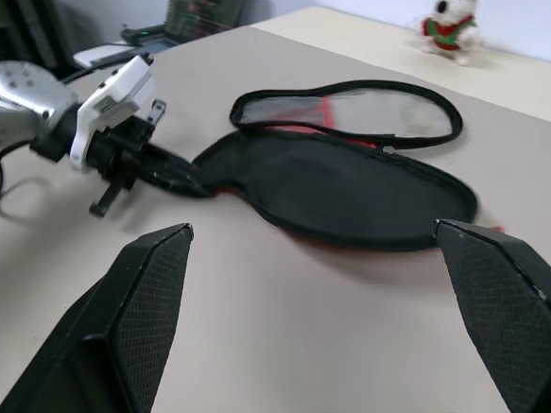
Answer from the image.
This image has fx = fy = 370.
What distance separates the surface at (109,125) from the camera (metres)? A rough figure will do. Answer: The depth is 0.32 m.
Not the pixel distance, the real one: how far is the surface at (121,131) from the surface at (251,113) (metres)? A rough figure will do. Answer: My estimate is 0.19 m.
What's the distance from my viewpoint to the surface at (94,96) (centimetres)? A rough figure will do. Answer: Around 30 cm.
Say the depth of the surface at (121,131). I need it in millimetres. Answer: Maybe 326 mm.
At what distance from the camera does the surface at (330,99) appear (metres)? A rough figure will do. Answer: 0.51 m from the camera.
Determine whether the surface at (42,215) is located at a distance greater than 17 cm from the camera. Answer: Yes.
